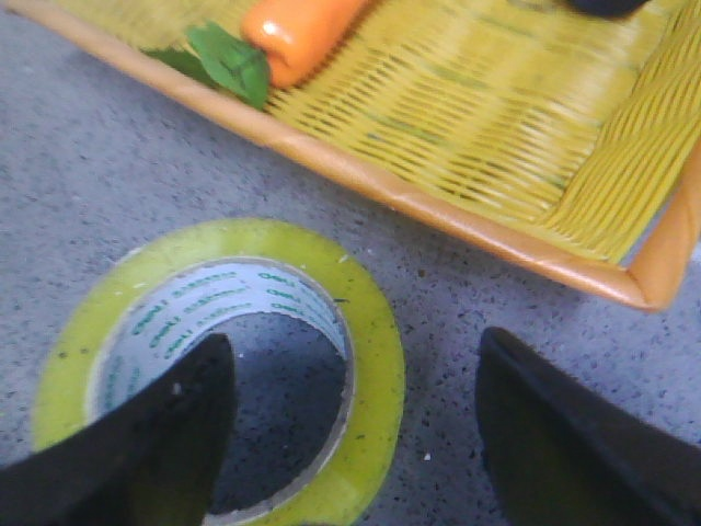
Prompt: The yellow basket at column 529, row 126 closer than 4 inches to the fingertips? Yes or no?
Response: no

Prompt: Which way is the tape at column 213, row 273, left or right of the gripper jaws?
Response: Should be left.

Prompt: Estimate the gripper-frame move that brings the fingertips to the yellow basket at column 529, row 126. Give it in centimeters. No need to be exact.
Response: The gripper should go 9 centimeters right, 3 centimeters up and 16 centimeters forward.

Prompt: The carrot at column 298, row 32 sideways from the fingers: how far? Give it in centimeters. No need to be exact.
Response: About 2 centimeters left, I think.

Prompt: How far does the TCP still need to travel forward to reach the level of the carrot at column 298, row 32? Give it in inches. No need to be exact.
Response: It's 6 inches.

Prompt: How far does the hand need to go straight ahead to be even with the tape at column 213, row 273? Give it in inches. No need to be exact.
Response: The tape at column 213, row 273: 3 inches.

